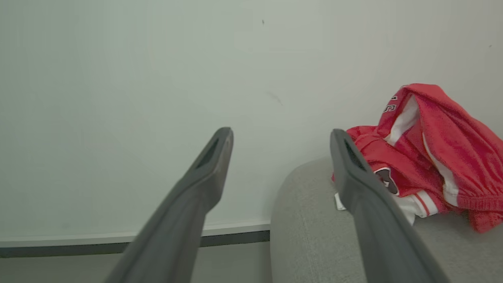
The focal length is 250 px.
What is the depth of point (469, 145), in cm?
27.0
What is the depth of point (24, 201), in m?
0.59
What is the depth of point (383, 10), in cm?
53.0
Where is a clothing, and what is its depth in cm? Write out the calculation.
Position in the image: (446, 165)
Opposite edges: (419, 210), (489, 129)
Size in the image = sqrt((489 - 419)^2 + (210 - 129)^2) = 107 px
True size ≈ 12.3 cm
Distance = focal length * true size / size in the image = 250 * 12.3 / 107 = 28.7 cm
